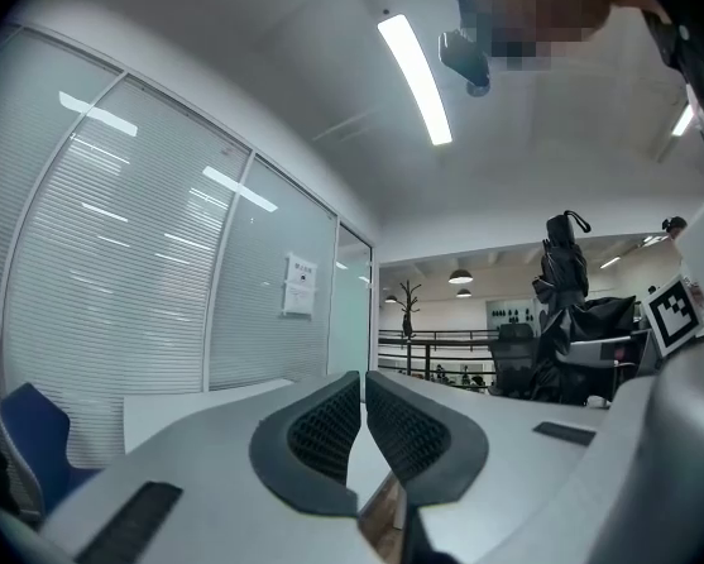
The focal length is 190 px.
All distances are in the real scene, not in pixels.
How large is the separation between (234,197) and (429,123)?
1.555 m

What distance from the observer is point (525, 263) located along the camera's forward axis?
14.771 ft

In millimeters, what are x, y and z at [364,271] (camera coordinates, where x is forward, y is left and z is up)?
(2422, -160, 138)

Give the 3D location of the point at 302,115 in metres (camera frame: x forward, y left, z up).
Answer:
(1.460, 0.499, 1.607)

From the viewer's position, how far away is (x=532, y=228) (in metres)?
1.679

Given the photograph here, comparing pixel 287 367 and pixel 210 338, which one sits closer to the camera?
pixel 210 338

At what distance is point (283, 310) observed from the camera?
1.307m

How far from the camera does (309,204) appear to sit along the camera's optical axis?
1569 mm

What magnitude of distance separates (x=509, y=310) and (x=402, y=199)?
5.523 meters

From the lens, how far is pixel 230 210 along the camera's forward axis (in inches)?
39.18

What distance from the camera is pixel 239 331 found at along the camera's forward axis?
40.28 inches

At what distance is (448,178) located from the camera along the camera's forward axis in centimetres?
237.1

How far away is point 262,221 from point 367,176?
6.304 ft

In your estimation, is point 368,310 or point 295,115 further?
point 368,310

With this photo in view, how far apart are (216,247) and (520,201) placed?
122.42 inches

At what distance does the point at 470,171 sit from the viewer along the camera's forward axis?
2197 mm

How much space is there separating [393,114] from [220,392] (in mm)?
2689

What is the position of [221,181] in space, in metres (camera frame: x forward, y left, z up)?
(0.936, 0.784, 0.591)

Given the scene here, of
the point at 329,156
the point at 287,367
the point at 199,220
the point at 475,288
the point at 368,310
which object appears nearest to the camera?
the point at 199,220

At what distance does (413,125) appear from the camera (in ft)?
5.450

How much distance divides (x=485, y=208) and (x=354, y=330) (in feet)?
7.438

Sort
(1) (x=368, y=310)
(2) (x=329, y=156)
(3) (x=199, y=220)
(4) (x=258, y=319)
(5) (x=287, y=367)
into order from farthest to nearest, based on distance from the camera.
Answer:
(1) (x=368, y=310) → (2) (x=329, y=156) → (5) (x=287, y=367) → (4) (x=258, y=319) → (3) (x=199, y=220)

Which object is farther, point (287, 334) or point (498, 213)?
point (498, 213)
